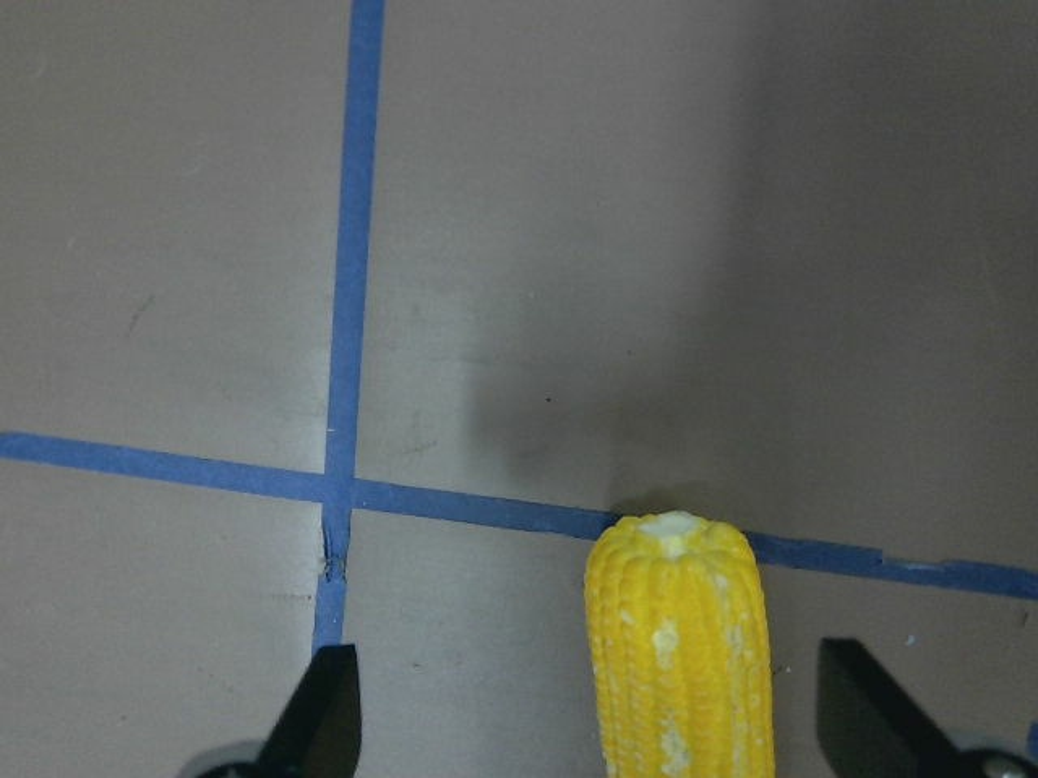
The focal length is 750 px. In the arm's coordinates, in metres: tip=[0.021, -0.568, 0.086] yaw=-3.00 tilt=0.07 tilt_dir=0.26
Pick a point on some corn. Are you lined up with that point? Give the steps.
Corn: at (672, 582)
Going straight down, the gripper lands at: (581, 569)
Error right in the picture: about 0.024 m
Error up in the picture: about 0.004 m
Picture right, in the arm's axes = (cos(yaw), sin(yaw)) = (cos(-3.00), sin(-3.00)) = (-0.990, -0.141)
Picture up, in the arm's axes = (-sin(yaw), cos(yaw)) = (0.141, -0.990)
Move = error right * picture right + error up * picture up = 0.024 * (-0.990, -0.141) + 0.004 * (0.141, -0.990) = (-0.023, -0.007) m
New position = tip + move = (0.021, -0.568) + (-0.023, -0.007) = (-0.002, -0.575) m
Distance to move = sqrt((-0.023)^2 + (-0.007)^2) = 0.024 m
Lined up (within 0.02 m)? 0.024 >= 0.02, so no
